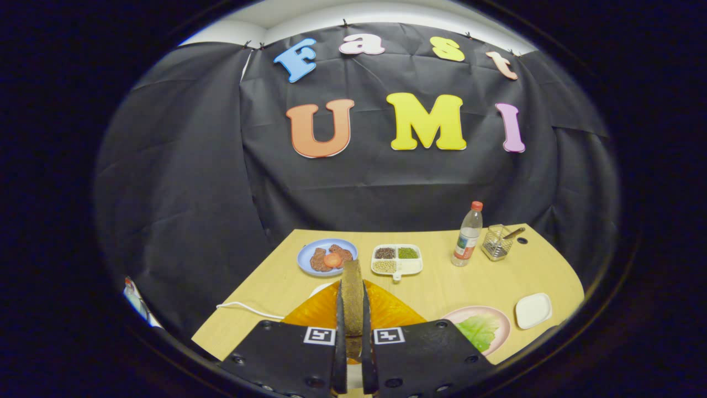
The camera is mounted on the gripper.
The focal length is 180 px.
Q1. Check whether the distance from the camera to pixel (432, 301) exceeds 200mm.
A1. Yes.

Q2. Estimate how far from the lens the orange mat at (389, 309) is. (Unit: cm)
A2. That's 9.0cm.

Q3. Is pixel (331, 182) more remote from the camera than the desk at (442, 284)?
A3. Yes.

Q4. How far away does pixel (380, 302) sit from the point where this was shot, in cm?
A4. The depth is 10.0cm.

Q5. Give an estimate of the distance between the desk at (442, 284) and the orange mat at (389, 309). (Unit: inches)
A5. Around 16.8in, point to point.

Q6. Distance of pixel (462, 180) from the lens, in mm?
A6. The camera is 726mm from pixel (462, 180).

